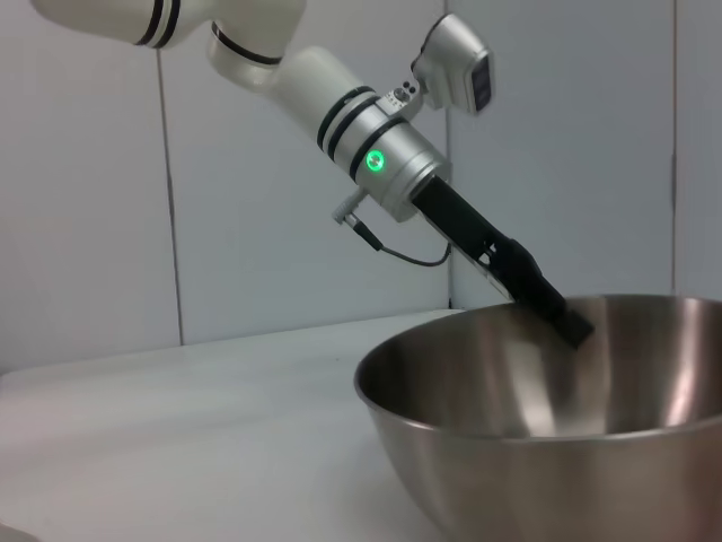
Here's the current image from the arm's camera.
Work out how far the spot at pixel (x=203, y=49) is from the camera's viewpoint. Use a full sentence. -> The camera sees the spot at pixel (x=203, y=49) at a depth of 80.0 cm.
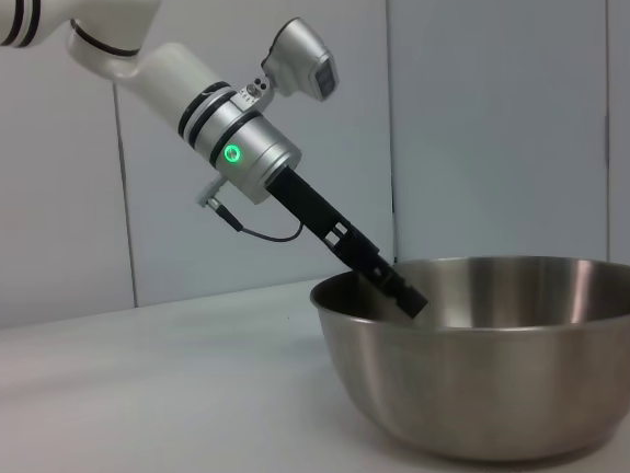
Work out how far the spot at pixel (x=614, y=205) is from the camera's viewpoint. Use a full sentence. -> The camera sees the spot at pixel (x=614, y=205) at a depth of 66.5 cm.
